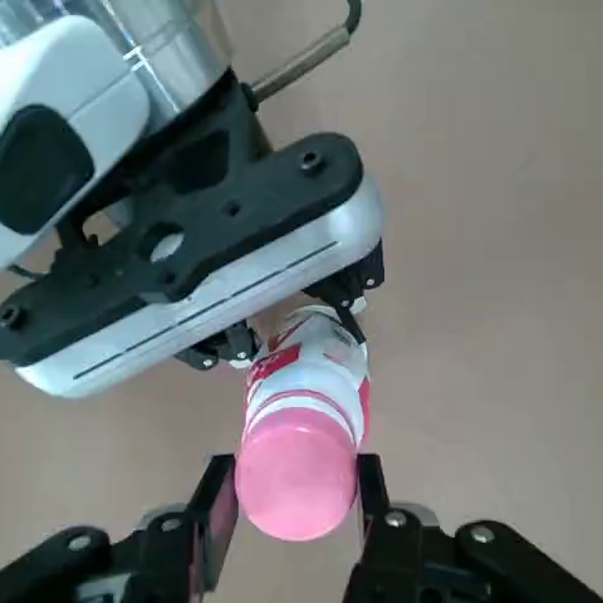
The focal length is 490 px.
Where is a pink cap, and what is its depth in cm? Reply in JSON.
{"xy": [297, 467], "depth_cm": 13.9}
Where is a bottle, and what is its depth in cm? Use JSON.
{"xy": [308, 386], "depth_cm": 16.3}
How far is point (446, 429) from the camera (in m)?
0.350
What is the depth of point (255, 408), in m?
0.162
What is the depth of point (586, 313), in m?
0.339
